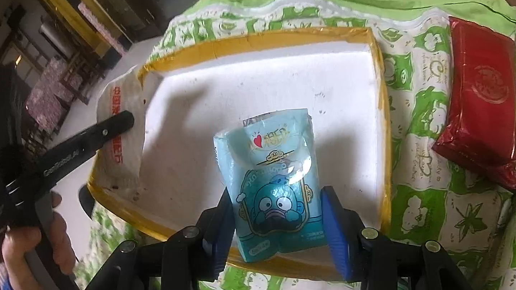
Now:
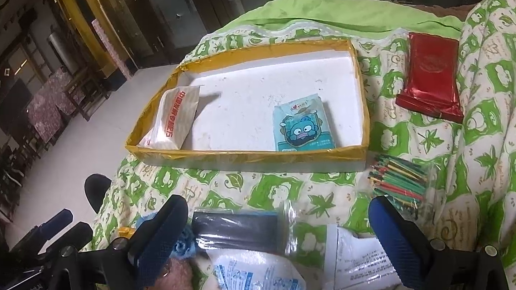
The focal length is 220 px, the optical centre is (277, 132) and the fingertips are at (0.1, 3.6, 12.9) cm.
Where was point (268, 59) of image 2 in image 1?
[248, 53]
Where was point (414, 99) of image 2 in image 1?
[459, 147]
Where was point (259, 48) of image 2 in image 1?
[233, 41]
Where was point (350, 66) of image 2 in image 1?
[369, 71]
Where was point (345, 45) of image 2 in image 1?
[364, 36]
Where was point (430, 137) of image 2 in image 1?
[471, 217]
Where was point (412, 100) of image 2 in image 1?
[458, 147]
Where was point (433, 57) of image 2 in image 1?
[488, 71]
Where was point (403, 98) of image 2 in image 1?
[444, 144]
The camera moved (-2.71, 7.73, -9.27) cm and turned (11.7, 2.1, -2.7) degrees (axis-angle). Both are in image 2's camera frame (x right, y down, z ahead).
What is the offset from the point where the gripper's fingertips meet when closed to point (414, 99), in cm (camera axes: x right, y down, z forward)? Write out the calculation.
Same point in image 1: (459, 147)
Lens distortion: too large to triangulate
Estimated depth ≈ 20.6 cm
Right of the camera ≈ 14.9 cm
Down from the camera ≈ -3.6 cm
From the fingertips = (right, down, depth) − fingertips = (14.9, -3.6, 20.6) − (0.1, 3.6, 12.9) = (14.8, -7.2, 7.7) cm
Would the fingertips close on that exact spot? no
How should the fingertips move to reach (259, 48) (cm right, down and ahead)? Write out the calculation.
Same point in image 1: (233, 41)
Lens distortion: small
Corrected for the turn = (233, 41) rotated by (-11.7, -2.1, 2.7) degrees = (231, 88)
Disparity in y = 88 − 48 = 40 px
Pixels from centre = 88 − 132 = -44 px
Depth = (focal length × move down − pixels from centre × move ahead) ÷ disparity = (220 × 7.73 − (-44) × (-9.27)) ÷ 40 = (1700.6 − 407.88) ÷ 40 = 1292.72 ÷ 40 = 32.3 cm
Right of the camera ≈ -2.9 cm
Down from the camera ≈ -13.0 cm
From the fingertips = (right, down, depth) − fingertips = (-2.9, -13.0, 32.3) − (0.1, 3.6, 12.9) = (-3.0, -16.6, 19.4) cm
Would the fingertips close on that exact spot? no
